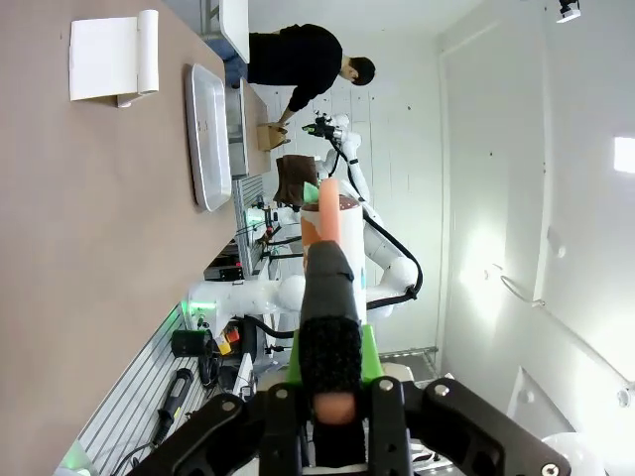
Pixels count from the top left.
- Next, the distance between point (561, 333) and the peach-coloured stick at (329, 213).
Options: 247cm | 2263cm | 518cm | 1082cm
- 247cm
- Is it more than 20cm from the camera to point (79, 129)?
Options: Yes | No
- Yes
- Depth of the peach-coloured stick at (329, 213) from the viewer?
Options: 21cm | 40cm | 77cm | 150cm
- 21cm
- How far do you reckon point (409, 151) is from point (196, 258)?
Options: 685cm | 368cm
- 368cm
- What's the distance to point (496, 293) from the camera position?
Options: 653cm | 1424cm | 299cm
- 299cm
- How far into the scene is point (456, 273), counting from the camera?
Options: 244cm | 393cm
- 393cm
- Say which is more distant from the camera: point (561, 333) or point (409, 151).
Options: point (409, 151) | point (561, 333)
- point (409, 151)
- depth check: point (427, 243) vs point (196, 258), which is farther
Options: point (427, 243) | point (196, 258)
- point (427, 243)
